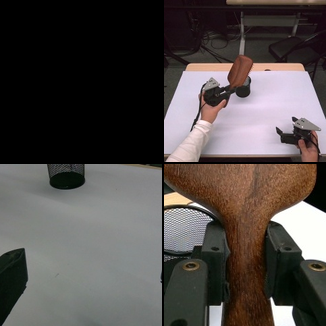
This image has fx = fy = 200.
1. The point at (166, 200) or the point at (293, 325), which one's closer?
The point at (293, 325)
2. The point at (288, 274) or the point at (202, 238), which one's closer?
The point at (288, 274)
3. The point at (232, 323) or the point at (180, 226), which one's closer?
The point at (232, 323)
